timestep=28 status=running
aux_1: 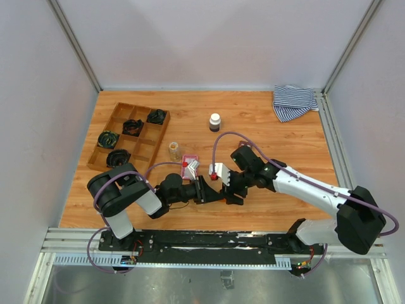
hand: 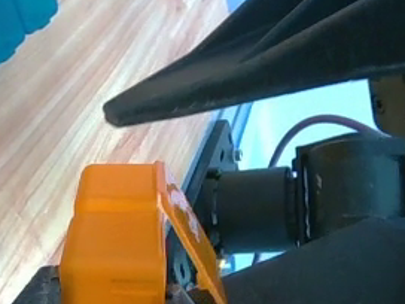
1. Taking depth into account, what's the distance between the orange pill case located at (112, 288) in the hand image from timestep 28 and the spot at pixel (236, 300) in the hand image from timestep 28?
2.1in.
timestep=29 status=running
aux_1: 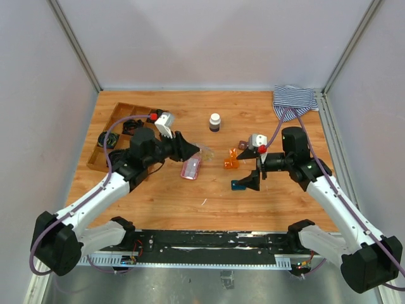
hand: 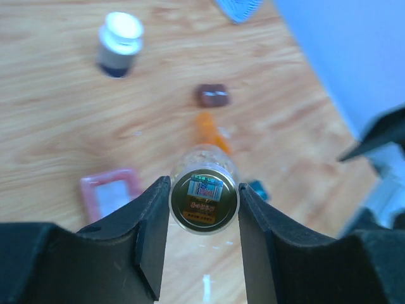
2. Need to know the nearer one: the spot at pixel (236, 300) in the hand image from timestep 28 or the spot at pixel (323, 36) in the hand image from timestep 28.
The spot at pixel (323, 36) in the hand image from timestep 28.
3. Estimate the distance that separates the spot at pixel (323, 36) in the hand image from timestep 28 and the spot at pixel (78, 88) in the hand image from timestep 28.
6.7in.
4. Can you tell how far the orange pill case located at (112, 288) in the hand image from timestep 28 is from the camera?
4.7in.
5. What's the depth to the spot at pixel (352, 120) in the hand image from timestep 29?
28.4in.
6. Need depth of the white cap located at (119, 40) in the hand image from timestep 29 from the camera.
12.3in.
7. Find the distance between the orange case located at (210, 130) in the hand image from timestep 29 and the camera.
15.8in.
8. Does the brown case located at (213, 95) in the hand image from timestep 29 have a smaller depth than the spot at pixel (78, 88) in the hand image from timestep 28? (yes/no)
No.
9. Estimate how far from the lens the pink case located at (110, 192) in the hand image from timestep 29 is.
12.4in.
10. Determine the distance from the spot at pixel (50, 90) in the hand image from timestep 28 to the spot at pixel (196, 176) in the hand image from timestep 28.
7.9in.
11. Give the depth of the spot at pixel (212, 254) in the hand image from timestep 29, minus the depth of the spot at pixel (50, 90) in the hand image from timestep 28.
4.6in.
